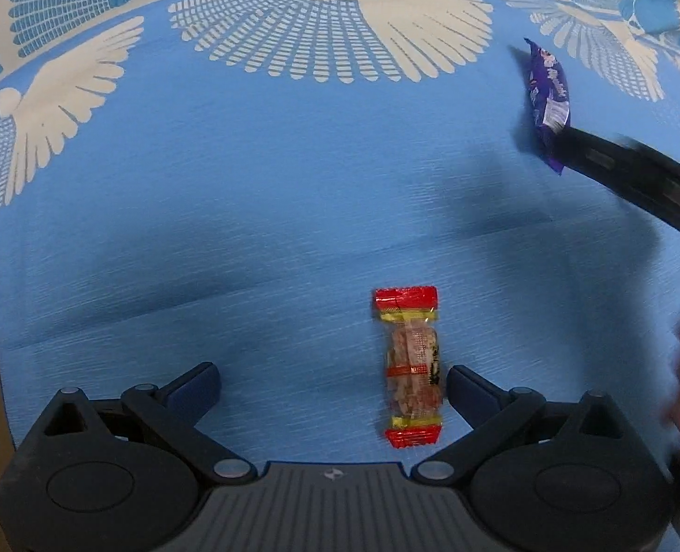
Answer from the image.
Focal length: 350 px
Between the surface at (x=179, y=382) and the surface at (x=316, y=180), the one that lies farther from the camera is the surface at (x=316, y=180).
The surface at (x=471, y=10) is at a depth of 21.5 cm.
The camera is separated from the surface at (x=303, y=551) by 3.9 cm.
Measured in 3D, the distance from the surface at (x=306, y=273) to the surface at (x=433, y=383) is 7.3 cm.
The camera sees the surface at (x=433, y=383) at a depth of 13.5 cm.
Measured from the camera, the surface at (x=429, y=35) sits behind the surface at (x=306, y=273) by 4.7 cm.
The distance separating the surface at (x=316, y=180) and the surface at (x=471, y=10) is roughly 22.4 cm.
